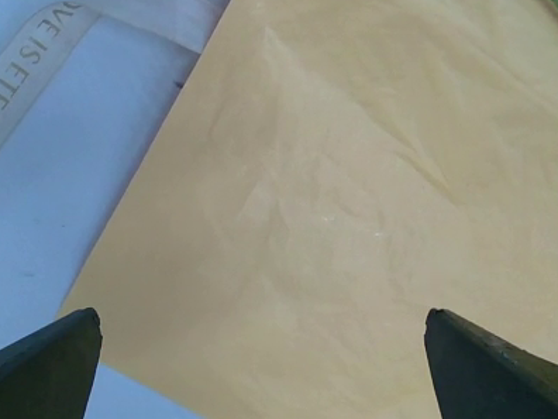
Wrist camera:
Of the pair point (x=305, y=404) and point (x=82, y=404), the one farther out is point (x=305, y=404).
The distance between the camera and point (x=259, y=160) comes out to 11.0 inches.
The Euclidean distance from point (x=82, y=404) to point (x=131, y=100) measures 6.9 inches.
Along the camera's viewing axis, point (x=131, y=100) is 10.8 inches out.
